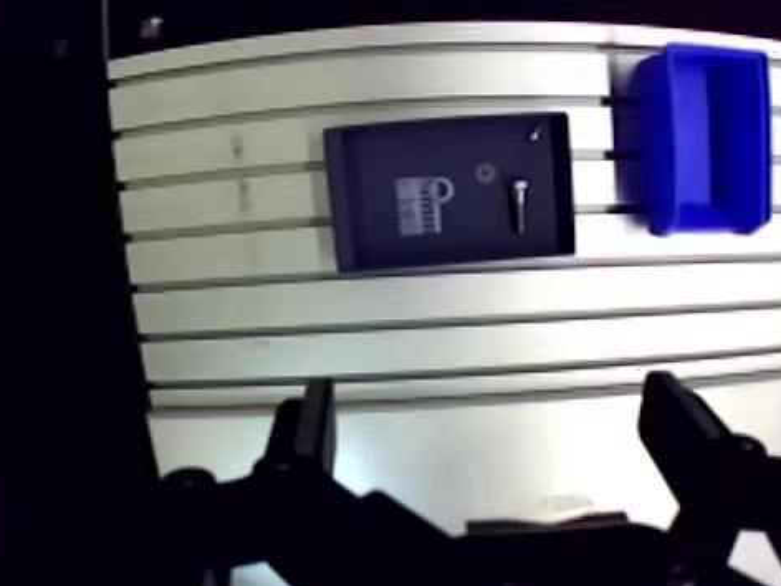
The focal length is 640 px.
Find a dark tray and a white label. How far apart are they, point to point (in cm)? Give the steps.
Dark tray: at (376, 156), depth ≈ 54.2 cm
White label: at (421, 207), depth ≈ 55.3 cm
Gap across the image ≈ 5.9 cm
Depth gap = 55.3 - 54.2 = 1.1 cm
Distance = √(gap across the image² + depth gap²) = √(5.9² + 1.1²) = 6.0 cm
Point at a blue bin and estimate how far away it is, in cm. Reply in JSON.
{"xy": [699, 131], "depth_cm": 52.9}
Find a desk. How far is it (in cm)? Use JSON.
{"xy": [507, 340], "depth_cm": 58.9}
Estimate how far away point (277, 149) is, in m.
0.549
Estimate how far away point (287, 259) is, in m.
0.575
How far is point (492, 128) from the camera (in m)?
0.532
